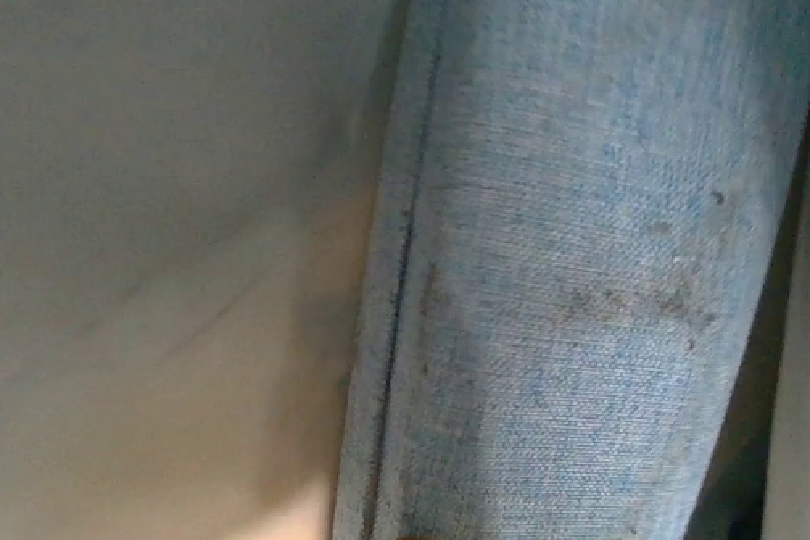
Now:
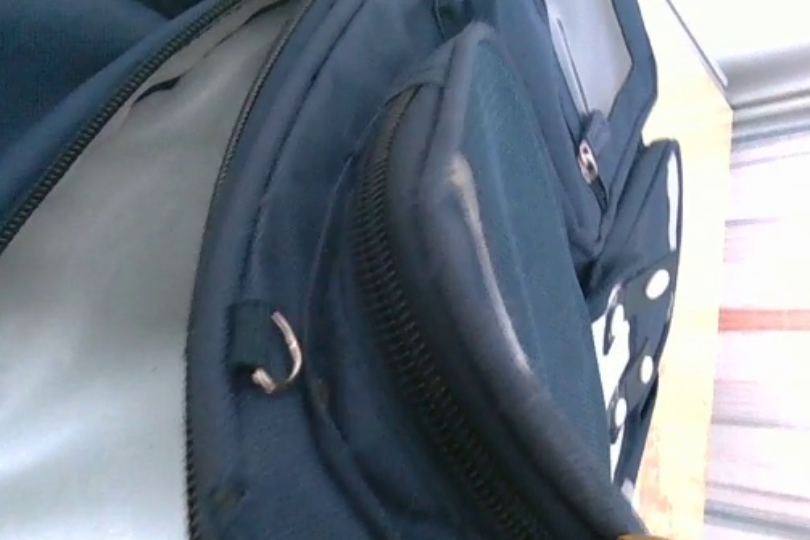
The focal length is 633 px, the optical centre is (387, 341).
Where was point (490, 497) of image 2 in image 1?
moved
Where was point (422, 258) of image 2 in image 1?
moved
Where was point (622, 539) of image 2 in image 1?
on the gripper
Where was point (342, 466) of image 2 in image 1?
moved
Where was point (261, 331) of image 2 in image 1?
moved
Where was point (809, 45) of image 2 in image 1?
out of view
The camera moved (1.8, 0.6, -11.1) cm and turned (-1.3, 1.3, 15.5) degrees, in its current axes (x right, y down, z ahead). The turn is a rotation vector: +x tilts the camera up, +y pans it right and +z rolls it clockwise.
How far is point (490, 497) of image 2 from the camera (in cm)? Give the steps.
In image 1: it moved, so can't triangulate
Estimated depth ~ 9.8 cm
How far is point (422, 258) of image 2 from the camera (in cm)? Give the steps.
In image 1: it moved, so can't triangulate
Estimated depth ~ 9.2 cm
